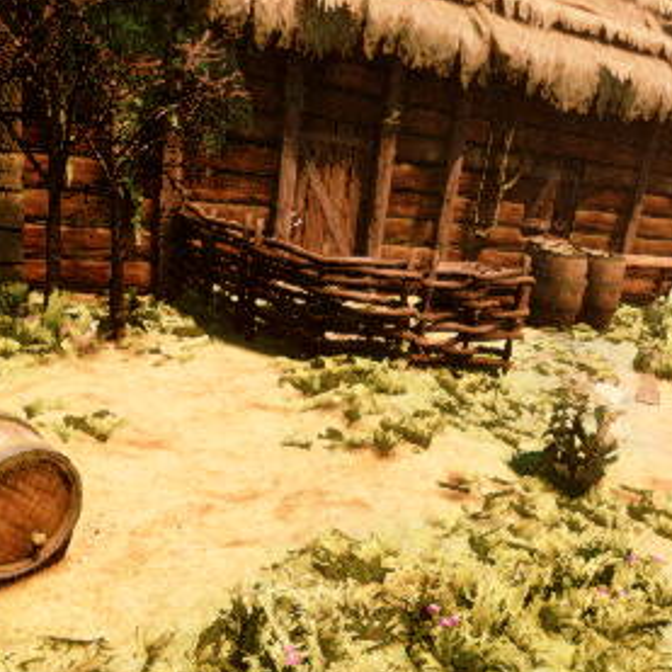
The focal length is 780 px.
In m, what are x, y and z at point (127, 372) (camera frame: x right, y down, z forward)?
(-1.73, 0.33, 6.71)

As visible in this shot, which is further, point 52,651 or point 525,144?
point 525,144

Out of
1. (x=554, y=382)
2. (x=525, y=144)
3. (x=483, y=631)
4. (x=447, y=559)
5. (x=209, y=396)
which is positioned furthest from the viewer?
(x=525, y=144)

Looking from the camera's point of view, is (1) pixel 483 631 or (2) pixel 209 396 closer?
(1) pixel 483 631

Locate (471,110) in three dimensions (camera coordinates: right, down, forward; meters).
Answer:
(1.93, -3.10, 11.05)

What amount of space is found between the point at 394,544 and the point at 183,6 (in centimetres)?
681

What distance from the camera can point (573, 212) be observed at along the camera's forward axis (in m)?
12.6

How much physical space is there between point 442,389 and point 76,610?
4.10m

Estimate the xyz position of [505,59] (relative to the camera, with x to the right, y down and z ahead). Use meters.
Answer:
(2.23, -3.53, 10.27)

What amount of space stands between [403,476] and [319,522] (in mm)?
937

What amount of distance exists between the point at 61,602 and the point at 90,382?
3.03 meters

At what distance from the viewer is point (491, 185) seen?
11.6 metres

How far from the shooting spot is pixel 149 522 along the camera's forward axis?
4.42 metres

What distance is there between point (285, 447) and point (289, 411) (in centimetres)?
59

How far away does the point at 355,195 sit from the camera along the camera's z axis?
34.9 ft

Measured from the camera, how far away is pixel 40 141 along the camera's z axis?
8603 mm

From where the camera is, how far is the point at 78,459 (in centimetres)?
511

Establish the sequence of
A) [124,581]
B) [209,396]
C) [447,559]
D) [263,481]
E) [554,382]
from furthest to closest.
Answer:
[554,382]
[209,396]
[263,481]
[447,559]
[124,581]

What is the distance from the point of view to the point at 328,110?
10.0m

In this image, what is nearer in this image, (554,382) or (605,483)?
(605,483)

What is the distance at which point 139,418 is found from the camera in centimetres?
592

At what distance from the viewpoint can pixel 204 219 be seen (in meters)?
8.43

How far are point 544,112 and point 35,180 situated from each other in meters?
7.14
